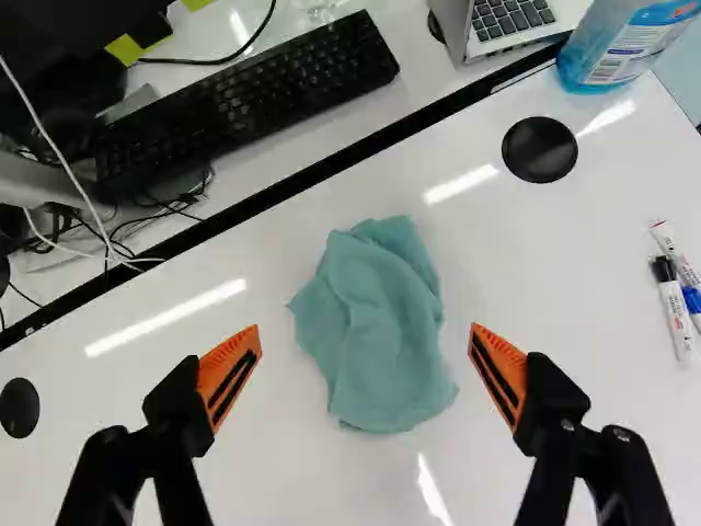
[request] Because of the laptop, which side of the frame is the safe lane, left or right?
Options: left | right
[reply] left
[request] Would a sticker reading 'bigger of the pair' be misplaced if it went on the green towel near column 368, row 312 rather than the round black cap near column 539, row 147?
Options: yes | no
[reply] no
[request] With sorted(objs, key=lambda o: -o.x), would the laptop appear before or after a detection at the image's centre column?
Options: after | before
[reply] before
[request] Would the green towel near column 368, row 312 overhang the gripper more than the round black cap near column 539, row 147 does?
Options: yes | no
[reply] yes
